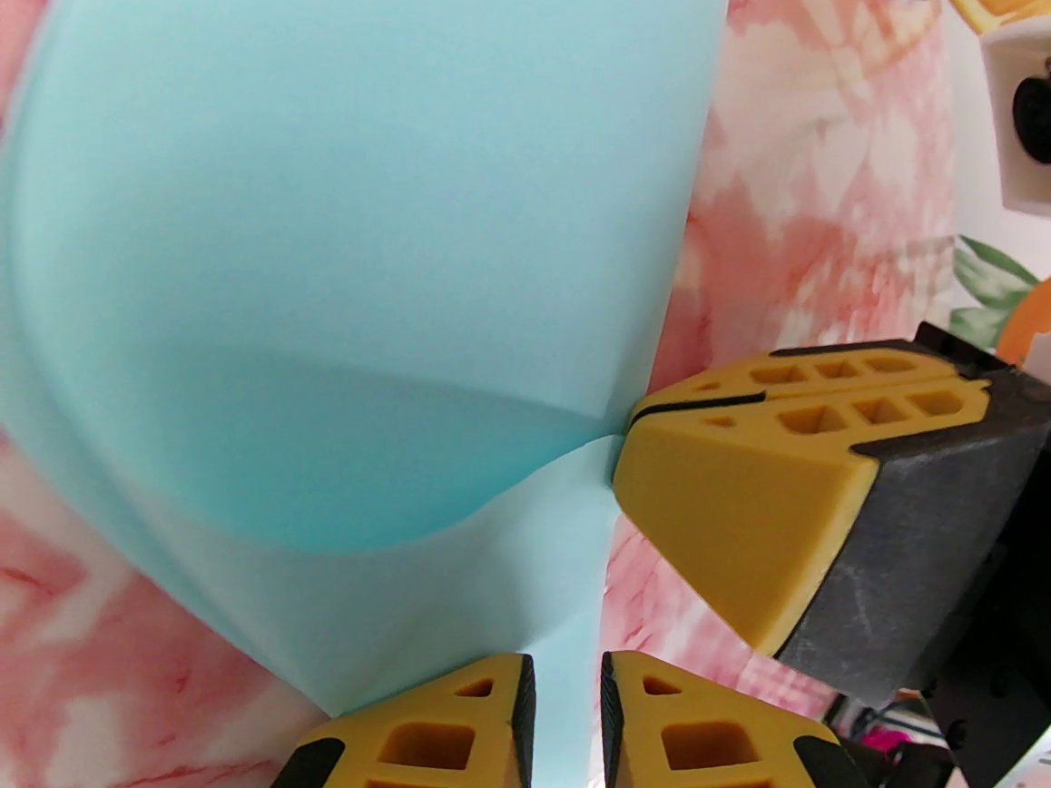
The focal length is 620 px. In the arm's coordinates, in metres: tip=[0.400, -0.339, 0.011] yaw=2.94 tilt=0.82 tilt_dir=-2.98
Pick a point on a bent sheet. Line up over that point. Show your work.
Bent sheet: at (363, 221)
Where the gripper would land: (515, 647)
Gap right in the picture ≈ -0.023 m
Gap up in the picture ≈ 0.067 m
Picture right, in the arm's axes = (cos(yaw), sin(yaw)) = (cos(2.94), sin(2.94)) = (-0.980, 0.200)
Picture up, in the arm's axes = (-sin(yaw), cos(yaw)) = (-0.200, -0.980)
Move = gap right * picture right + gap up * picture up = -0.023 * (-0.980, 0.200) + 0.067 * (-0.200, -0.980) = (0.009, -0.070) m
Goal = tip + move = (0.400, -0.339) + (0.009, -0.070) = (0.409, -0.409) m
Distance to move = sqrt(0.009^2 + (-0.070)^2) = 0.071 m
Lined up already (within 0.02 m)? 0.071 >= 0.02, so no
